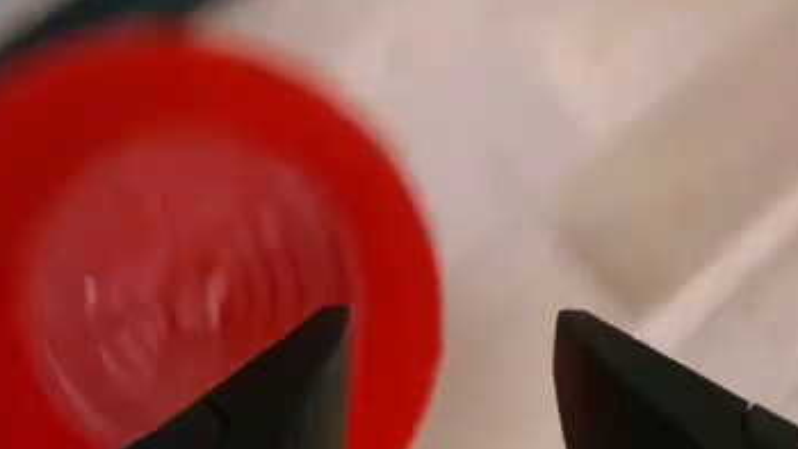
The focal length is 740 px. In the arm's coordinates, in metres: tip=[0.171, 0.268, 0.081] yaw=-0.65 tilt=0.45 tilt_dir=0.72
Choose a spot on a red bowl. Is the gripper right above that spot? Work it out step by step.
Red bowl: pixel (151, 281)
Spot straight below the gripper: (395, 314)
Gap right in the picture: about -0.064 m
Gap up in the picture: about 0.008 m
Picture right, in the arm's axes = (cos(yaw), sin(yaw)) = (cos(-0.65), sin(-0.65)) = (0.796, -0.605)
Picture up, in the arm's axes = (-sin(yaw), cos(yaw)) = (0.605, 0.796)
Move = gap right * picture right + gap up * picture up = -0.064 * (0.796, -0.605) + 0.008 * (0.605, 0.796) = (-0.046, 0.045) m
Target = tip + move = (0.171, 0.268) + (-0.046, 0.045) = (0.125, 0.313) m
Distance to move = sqrt((-0.046)^2 + 0.045^2) = 0.064 m
Lined up (within 0.02 m)? 0.064 >= 0.02, so no
